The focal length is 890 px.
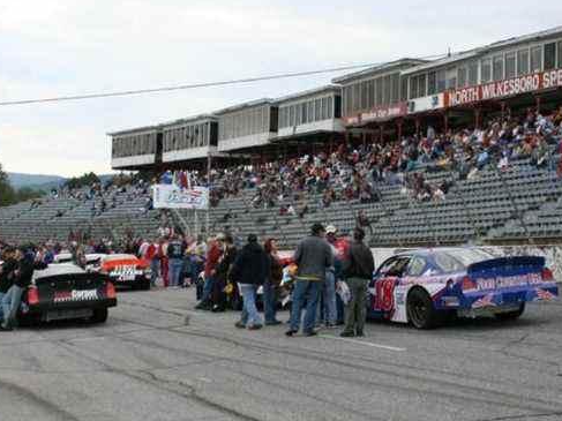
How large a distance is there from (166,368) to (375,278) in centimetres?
532

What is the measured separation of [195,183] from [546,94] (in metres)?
18.8

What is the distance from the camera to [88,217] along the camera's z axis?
56.5 m

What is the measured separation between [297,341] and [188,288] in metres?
15.3

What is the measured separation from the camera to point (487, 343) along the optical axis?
11.7 m

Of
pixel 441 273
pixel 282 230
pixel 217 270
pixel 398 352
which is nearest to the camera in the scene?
pixel 398 352

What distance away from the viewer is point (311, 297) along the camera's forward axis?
13616 mm

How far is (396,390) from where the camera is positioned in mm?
8479

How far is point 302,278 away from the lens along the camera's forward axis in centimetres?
1358

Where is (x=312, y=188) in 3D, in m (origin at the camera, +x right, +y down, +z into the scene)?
(1.36, -0.95, 38.50)

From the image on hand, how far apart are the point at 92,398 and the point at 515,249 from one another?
52.7 ft

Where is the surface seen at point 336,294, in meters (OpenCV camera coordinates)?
(0.95, 1.45, 15.20)

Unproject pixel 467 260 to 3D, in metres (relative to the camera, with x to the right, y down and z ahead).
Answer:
(2.87, 0.76, 13.53)

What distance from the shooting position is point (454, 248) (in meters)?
14.2

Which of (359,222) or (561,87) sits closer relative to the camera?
(359,222)

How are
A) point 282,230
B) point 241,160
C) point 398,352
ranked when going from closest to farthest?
1. point 398,352
2. point 282,230
3. point 241,160

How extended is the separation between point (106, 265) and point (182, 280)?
367cm

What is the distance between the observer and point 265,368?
402 inches

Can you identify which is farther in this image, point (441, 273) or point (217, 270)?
point (217, 270)

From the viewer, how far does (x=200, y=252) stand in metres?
25.3

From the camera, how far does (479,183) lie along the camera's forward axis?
28.4 m

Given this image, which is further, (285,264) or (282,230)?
(282,230)

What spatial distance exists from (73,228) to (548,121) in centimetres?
3044
